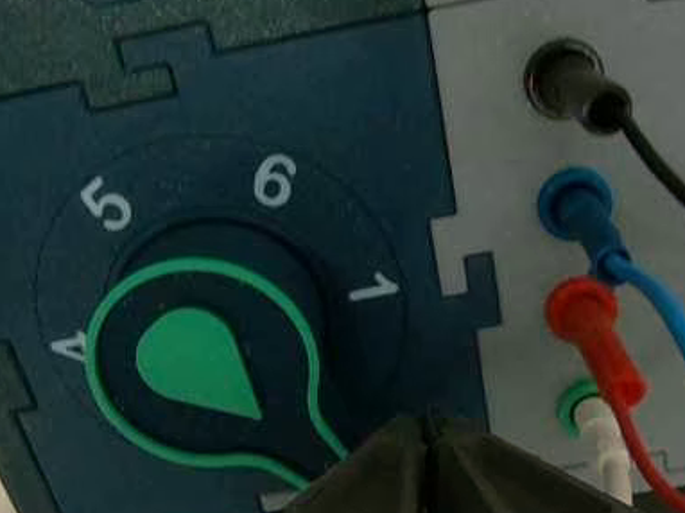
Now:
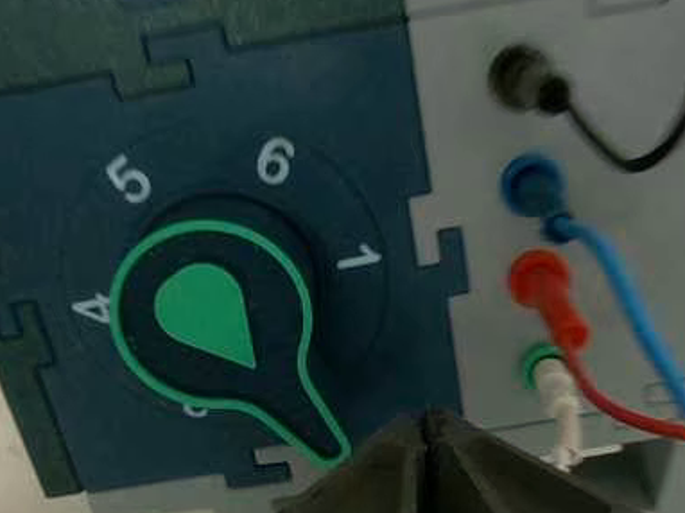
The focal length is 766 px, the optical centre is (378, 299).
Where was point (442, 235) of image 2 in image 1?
[469, 262]
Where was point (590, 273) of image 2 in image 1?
[642, 302]
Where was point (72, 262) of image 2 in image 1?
[47, 297]
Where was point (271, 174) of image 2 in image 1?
[270, 196]
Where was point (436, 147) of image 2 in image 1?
[463, 162]
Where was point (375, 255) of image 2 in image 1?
[392, 285]
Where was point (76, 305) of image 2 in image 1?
[54, 344]
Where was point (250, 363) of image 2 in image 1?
[253, 413]
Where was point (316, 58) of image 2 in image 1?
[319, 60]
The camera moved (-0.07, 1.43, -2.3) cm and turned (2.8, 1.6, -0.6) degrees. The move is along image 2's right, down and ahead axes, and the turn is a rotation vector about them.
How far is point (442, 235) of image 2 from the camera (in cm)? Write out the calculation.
In image 1: (469, 262)
Lens distortion: small
Without the rotation = (469, 262) rotated by (-2.8, -1.6, 0.6) degrees = (447, 300)
Shift in y = 300 - 235 = 65 px
Pixels from centre = 300 - 299 = 1 px
Depth = (focal length · move down - pixels from centre · move ahead) / shift = (766 · 1.43 - 1 · (-2.3)) / 65 = (1095.38 - (-2.3)) / 65 = 1097.68 / 65 = 16.9 cm
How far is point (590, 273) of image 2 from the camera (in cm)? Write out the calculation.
In image 1: (642, 302)
Lens distortion: small
Without the rotation = (642, 302) rotated by (-2.8, -1.6, 0.6) degrees = (618, 342)
Shift in y = 342 - 273 = 69 px
Pixels from centre = 342 - 299 = 43 px
Depth = (focal length · move down - pixels from centre · move ahead) / shift = (766 · 1.43 - 43 · (-2.3)) / 69 = (1095.38 - (-98.9)) / 69 = 1194.28 / 69 = 17.3 cm
